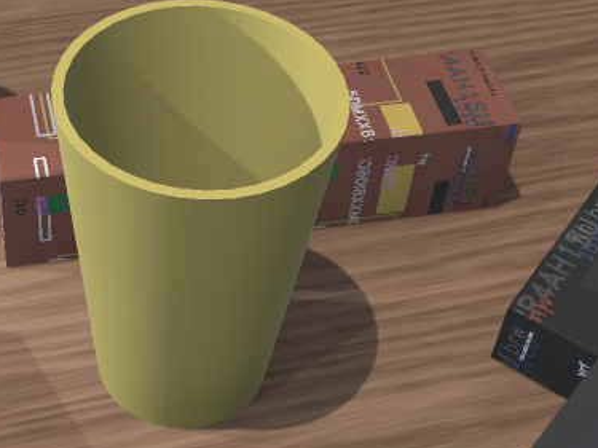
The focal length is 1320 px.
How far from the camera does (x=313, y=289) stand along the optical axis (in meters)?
0.444

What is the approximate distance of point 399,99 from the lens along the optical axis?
449 mm

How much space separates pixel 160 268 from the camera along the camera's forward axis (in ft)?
1.096

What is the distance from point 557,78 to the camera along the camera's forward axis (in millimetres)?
532

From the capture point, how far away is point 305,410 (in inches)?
16.15

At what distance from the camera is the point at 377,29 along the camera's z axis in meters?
0.542
